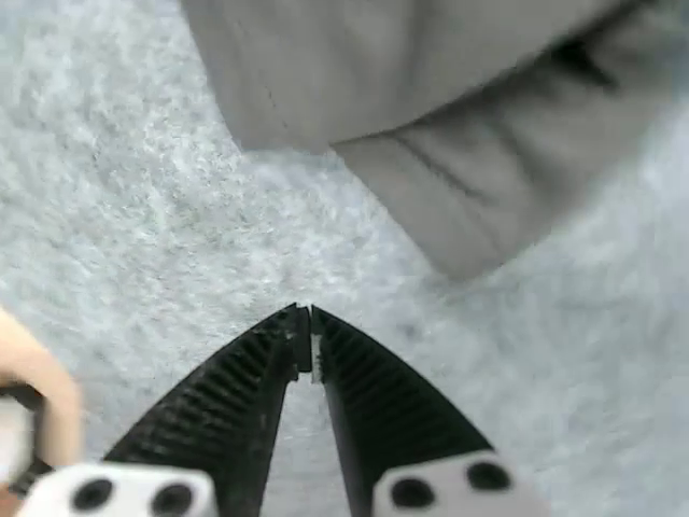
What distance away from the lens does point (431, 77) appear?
12.2 centimetres

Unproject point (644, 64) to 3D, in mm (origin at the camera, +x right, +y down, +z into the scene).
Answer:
(71, -43, 113)

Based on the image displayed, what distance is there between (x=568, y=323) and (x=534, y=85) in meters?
0.076

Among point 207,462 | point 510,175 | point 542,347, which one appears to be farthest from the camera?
point 542,347

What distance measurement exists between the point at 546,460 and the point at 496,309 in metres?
0.076

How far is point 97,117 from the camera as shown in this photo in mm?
144

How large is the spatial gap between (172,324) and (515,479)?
141 mm

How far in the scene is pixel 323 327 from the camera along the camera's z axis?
127mm

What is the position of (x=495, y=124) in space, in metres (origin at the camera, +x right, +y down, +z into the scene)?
(0.040, -0.033, 0.126)

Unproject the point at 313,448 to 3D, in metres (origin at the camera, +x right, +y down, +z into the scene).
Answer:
(-0.011, 0.084, 0.209)

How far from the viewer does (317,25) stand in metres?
0.120

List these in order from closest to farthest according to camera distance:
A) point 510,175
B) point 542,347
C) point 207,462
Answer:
point 207,462
point 510,175
point 542,347

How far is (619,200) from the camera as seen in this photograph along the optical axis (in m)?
0.131

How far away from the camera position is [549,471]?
7.56 inches

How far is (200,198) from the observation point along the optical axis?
152mm

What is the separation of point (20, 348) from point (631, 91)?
238 mm

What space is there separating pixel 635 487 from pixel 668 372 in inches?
2.45

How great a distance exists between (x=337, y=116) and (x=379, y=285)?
5.6 cm

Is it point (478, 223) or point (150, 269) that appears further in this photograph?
point (150, 269)

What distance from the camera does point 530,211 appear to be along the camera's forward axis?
0.449 feet

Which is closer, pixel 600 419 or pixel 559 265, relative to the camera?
pixel 559 265

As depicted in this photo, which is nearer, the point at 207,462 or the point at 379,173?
the point at 207,462

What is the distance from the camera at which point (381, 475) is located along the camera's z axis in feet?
0.260
